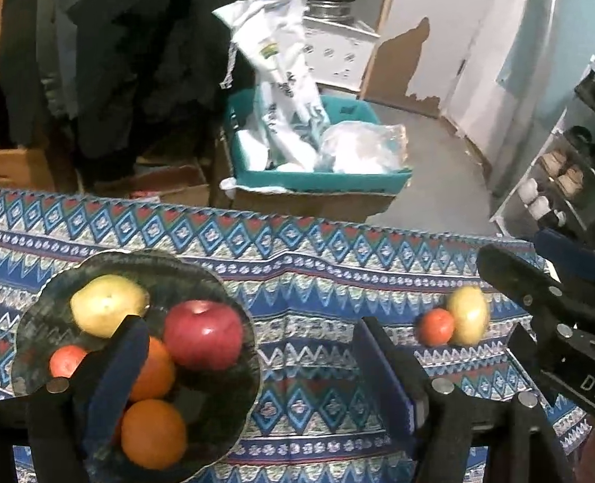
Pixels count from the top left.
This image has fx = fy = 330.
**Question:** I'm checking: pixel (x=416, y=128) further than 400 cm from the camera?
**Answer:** no

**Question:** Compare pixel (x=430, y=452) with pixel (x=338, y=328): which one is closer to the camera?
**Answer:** pixel (x=430, y=452)

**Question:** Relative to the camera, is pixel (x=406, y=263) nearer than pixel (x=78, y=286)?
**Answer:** no

